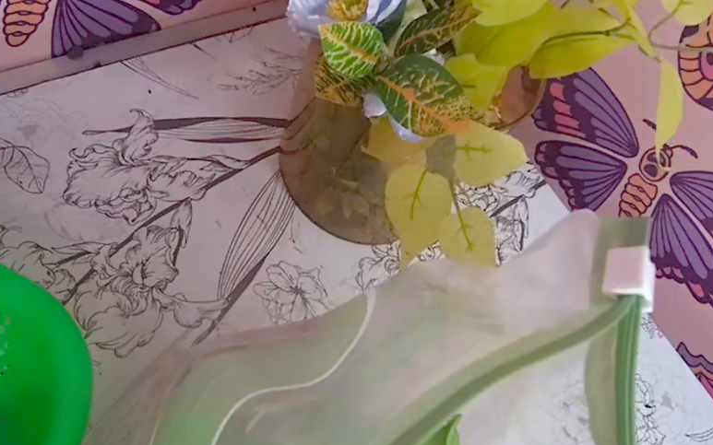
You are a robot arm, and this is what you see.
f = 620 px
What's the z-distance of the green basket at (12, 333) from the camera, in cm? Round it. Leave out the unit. 33
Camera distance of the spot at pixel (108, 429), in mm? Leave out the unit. 391
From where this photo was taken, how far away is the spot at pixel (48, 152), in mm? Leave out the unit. 460
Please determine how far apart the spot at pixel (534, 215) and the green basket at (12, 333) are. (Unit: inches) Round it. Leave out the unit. 18
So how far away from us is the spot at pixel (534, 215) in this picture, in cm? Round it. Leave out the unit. 60
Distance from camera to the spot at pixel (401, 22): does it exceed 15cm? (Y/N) Y
